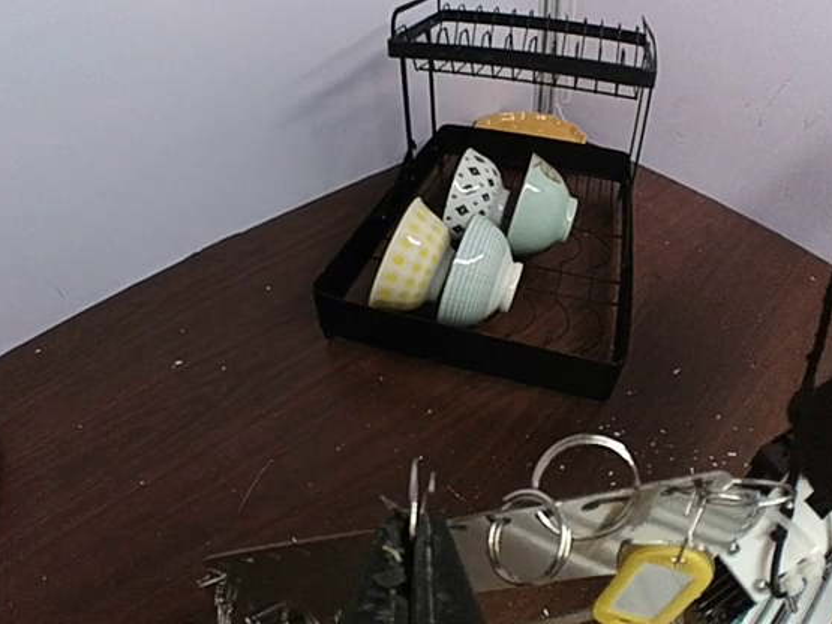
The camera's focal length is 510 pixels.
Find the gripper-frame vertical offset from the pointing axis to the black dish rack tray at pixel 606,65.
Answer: Up: 92 millimeters.
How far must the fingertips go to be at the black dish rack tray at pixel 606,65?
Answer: ~432 millimeters.
